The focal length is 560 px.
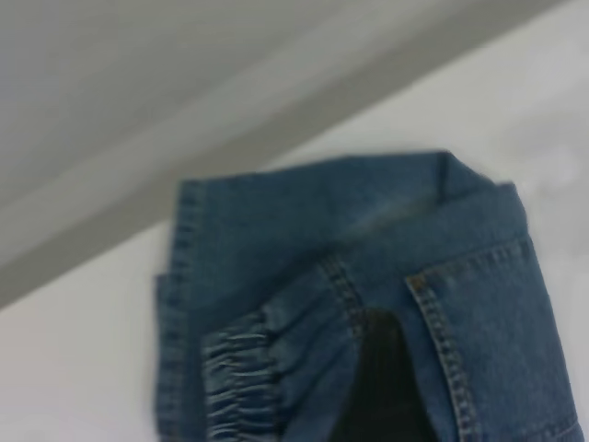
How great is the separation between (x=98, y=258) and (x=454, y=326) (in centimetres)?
25.5

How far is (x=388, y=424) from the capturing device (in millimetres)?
82

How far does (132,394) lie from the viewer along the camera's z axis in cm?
39.1

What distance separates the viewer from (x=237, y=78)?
41.9 centimetres

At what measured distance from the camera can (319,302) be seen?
1.299ft

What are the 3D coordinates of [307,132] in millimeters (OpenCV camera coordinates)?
(6, -75, 430)

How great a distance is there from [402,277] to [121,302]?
0.658 ft

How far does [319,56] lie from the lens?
1.403 feet

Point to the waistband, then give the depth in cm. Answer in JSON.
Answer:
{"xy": [245, 378], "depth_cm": 38.5}

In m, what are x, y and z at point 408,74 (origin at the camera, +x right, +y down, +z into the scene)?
(0.083, -0.120, 0.436)

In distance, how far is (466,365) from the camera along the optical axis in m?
0.376

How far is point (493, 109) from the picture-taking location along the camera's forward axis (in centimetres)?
42.5

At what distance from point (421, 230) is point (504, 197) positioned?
6.6cm

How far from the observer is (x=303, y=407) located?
0.381 metres

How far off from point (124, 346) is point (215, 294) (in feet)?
0.236
